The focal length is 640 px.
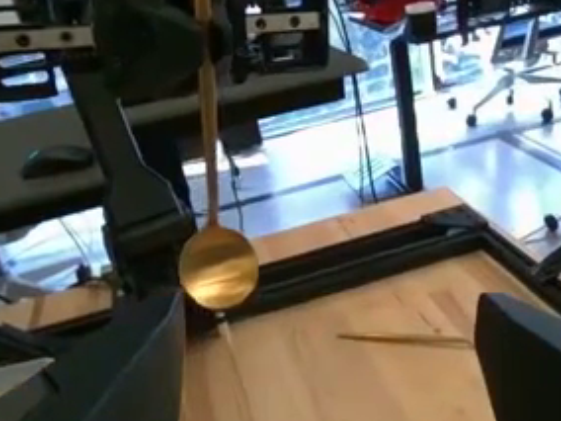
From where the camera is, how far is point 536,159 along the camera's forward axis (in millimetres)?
2998

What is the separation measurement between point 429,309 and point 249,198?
2.445m

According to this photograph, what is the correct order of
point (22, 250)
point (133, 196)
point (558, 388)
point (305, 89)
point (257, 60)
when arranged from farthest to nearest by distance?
point (22, 250)
point (305, 89)
point (133, 196)
point (257, 60)
point (558, 388)

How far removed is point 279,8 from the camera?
35.7 centimetres

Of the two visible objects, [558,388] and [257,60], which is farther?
[257,60]

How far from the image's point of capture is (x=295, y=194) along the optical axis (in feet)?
9.931

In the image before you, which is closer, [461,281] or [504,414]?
[504,414]

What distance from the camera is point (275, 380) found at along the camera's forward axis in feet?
1.974

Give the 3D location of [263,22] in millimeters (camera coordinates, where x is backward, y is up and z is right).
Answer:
(-351, 103, -9)

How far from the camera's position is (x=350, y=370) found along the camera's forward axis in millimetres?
596

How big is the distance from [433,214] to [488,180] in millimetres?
2222

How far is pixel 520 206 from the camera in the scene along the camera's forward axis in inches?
102.70

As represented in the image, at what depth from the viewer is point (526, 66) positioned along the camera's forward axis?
11.341 feet

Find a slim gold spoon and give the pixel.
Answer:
(206, 147)

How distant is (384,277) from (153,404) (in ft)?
2.157

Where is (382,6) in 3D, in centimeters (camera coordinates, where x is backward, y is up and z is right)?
(-258.1, 82.7, 41.4)

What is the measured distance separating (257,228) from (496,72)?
177.7 centimetres

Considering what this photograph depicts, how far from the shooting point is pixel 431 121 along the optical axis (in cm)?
358.8
